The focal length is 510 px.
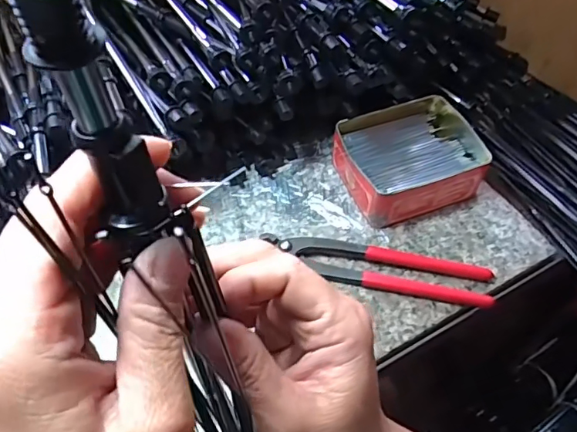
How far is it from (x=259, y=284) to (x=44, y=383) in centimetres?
9.1

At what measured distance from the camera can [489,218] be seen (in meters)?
0.476

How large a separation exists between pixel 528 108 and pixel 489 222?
17.9 centimetres

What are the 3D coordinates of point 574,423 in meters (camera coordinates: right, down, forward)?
(0.518, 0.376, 0.926)

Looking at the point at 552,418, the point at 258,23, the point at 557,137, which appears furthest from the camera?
the point at 552,418

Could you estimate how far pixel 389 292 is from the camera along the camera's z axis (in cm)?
43.0

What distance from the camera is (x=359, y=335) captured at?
0.208 m

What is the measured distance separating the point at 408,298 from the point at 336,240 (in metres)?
0.080

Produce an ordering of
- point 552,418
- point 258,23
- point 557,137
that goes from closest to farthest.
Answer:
1. point 258,23
2. point 557,137
3. point 552,418

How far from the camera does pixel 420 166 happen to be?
48.7 centimetres

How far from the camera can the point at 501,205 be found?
483mm

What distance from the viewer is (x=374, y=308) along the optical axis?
422 millimetres

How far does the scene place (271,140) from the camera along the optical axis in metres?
0.502

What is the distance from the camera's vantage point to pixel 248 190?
0.495m

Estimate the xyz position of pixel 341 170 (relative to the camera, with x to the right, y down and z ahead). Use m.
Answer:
(0.051, -0.044, 0.494)

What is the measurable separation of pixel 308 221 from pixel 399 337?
133mm

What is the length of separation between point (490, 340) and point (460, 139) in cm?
62.0

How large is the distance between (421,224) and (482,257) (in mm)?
60

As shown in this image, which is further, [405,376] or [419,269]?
[405,376]

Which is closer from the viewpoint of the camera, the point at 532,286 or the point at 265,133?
the point at 265,133

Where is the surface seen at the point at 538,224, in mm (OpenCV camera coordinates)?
(240, 8, 491)

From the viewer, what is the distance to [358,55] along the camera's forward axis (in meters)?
0.455
